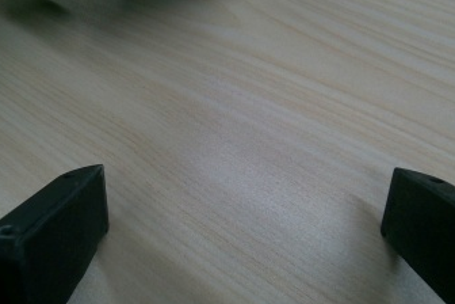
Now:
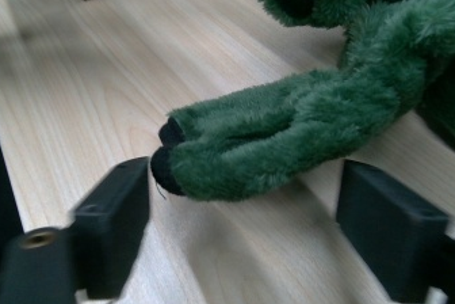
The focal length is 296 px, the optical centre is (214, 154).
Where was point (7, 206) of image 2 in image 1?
out of view
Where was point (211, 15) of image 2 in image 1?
out of view
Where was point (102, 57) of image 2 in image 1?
out of view
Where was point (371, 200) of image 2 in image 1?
on the gripper
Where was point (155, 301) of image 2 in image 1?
out of view
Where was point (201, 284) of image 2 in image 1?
out of view
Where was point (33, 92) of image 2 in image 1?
out of view
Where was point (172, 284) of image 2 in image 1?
out of view
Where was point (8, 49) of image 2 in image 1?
out of view
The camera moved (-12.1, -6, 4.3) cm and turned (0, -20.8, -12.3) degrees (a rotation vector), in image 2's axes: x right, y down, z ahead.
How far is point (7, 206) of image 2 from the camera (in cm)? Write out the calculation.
Match in image 1: out of view, so can't triangulate
Depth ≈ 23.3 cm
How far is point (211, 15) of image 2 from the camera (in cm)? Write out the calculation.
Match in image 1: out of view, so can't triangulate
Depth ≈ 19.1 cm
